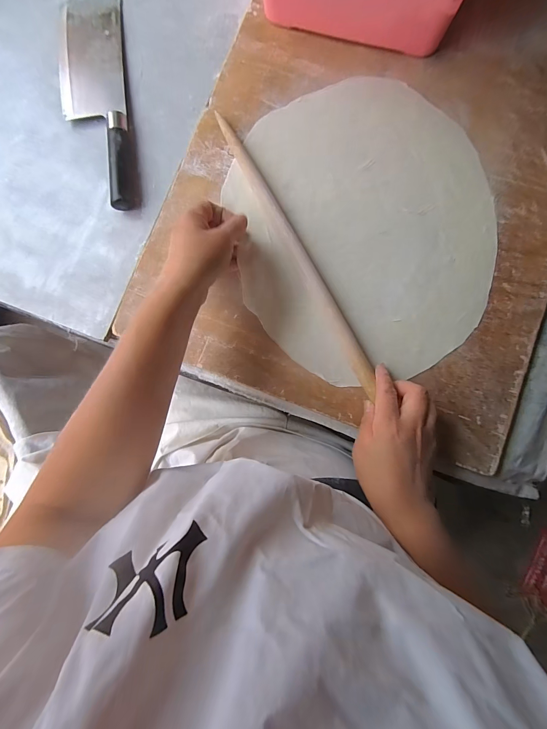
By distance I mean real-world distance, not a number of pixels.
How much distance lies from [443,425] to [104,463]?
338mm

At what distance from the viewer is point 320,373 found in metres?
0.373

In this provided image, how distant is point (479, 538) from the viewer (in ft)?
3.105

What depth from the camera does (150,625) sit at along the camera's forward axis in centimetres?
12.8

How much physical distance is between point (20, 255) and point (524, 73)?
2.135ft

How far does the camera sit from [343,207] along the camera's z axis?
0.390m

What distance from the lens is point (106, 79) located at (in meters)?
0.410

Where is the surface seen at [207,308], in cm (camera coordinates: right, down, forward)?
(-7.7, -6.5, 38.3)

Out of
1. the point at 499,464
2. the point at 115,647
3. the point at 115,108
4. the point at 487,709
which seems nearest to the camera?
the point at 115,647

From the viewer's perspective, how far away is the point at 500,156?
0.393 meters

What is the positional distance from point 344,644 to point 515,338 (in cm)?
36.9

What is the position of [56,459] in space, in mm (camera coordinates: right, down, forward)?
(-161, 70, 244)

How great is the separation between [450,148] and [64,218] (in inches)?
18.63

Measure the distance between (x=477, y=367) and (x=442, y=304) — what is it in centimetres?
8.1

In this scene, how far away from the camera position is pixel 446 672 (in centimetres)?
15.7

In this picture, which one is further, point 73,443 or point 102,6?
point 102,6

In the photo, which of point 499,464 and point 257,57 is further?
point 257,57

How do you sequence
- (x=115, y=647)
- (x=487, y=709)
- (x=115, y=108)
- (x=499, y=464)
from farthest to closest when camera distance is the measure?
1. (x=115, y=108)
2. (x=499, y=464)
3. (x=487, y=709)
4. (x=115, y=647)

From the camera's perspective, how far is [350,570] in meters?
0.187

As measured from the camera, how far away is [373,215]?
0.388 metres

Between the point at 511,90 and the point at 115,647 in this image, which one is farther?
the point at 511,90

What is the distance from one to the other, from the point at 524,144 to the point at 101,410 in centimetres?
54.4

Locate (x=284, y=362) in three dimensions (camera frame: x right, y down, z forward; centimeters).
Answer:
(1.3, -0.3, 37.5)
